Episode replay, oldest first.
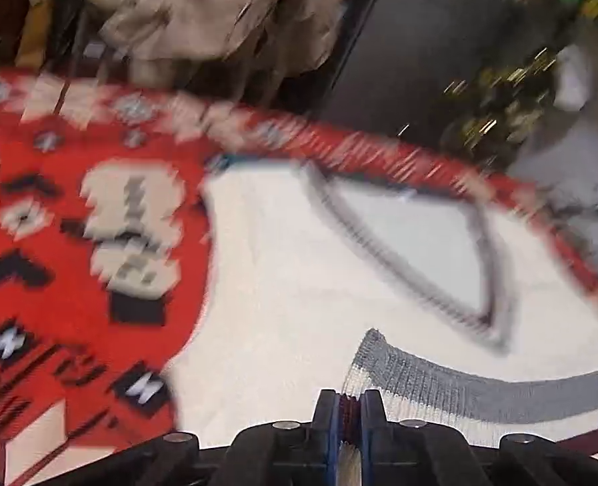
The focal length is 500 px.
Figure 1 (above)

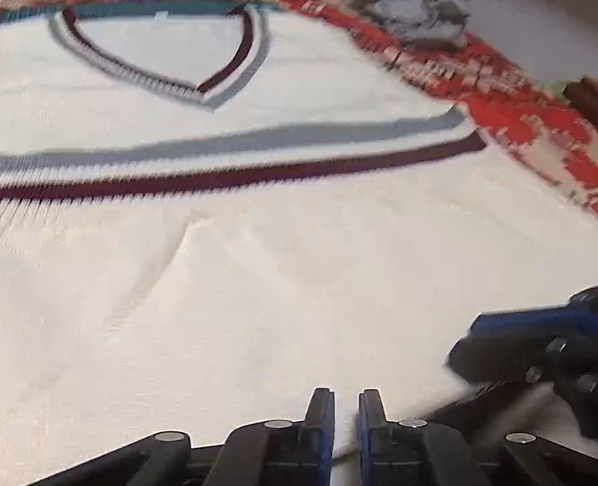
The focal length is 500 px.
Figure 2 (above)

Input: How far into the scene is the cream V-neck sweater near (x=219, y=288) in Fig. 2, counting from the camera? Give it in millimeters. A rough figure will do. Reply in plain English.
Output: Depth: 193 mm.
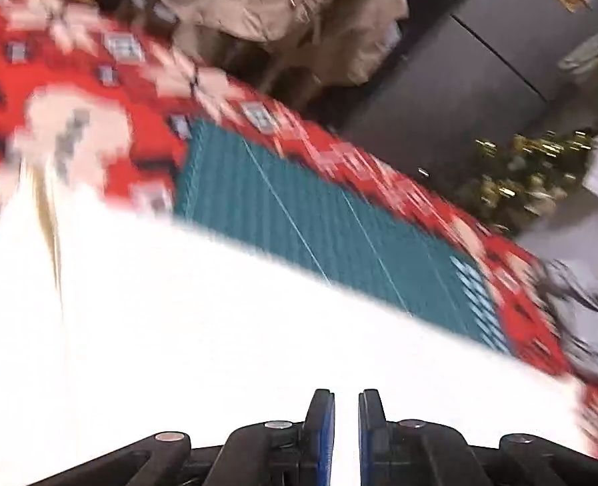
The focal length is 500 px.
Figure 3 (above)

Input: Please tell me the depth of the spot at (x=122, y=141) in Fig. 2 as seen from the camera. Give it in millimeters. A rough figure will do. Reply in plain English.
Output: About 252 mm from the camera.
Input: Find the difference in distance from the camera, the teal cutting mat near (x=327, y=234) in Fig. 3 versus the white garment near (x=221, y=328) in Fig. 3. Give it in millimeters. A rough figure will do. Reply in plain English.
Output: 135 mm farther.
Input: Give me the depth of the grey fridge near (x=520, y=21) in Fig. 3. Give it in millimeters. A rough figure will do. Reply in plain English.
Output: 1385 mm.
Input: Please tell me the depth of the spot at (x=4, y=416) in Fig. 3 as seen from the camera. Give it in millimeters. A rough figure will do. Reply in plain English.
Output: About 134 mm from the camera.
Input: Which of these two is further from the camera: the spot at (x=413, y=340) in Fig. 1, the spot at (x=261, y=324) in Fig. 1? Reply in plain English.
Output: The spot at (x=413, y=340) in Fig. 1 is farther.
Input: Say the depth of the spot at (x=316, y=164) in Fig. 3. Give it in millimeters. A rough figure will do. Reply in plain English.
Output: I'd say 414 mm.
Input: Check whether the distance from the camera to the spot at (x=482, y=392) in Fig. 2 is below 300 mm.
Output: Yes
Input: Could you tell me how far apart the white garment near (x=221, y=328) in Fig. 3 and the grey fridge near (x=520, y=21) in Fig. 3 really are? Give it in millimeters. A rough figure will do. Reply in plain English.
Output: I'd say 1585 mm.
